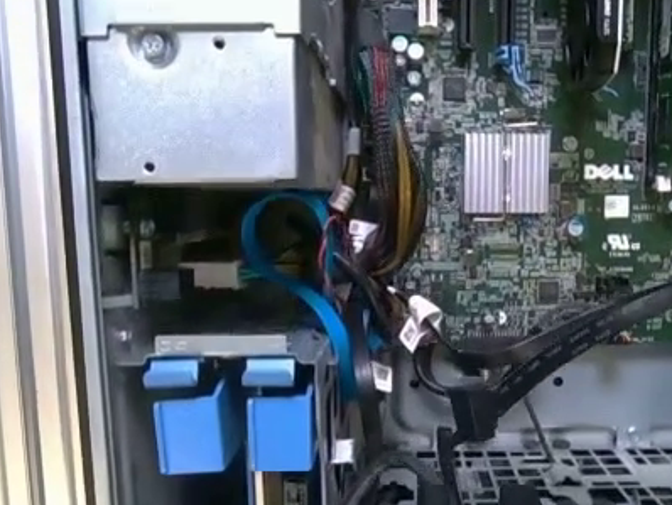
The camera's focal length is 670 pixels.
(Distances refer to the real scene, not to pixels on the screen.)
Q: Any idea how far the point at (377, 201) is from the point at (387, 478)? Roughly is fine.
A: My estimate is 5 in.
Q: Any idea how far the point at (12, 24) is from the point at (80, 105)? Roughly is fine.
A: My estimate is 8 in.
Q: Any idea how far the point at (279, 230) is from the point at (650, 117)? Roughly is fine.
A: My estimate is 8 in.
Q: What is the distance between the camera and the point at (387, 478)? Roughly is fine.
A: Maybe 13 in.
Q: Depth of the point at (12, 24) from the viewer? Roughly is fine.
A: Its depth is about 15 in.
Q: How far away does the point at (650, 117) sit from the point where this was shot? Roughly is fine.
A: The camera is 13 in from the point at (650, 117).
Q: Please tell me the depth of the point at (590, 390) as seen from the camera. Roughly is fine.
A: Roughly 14 in from the viewpoint.
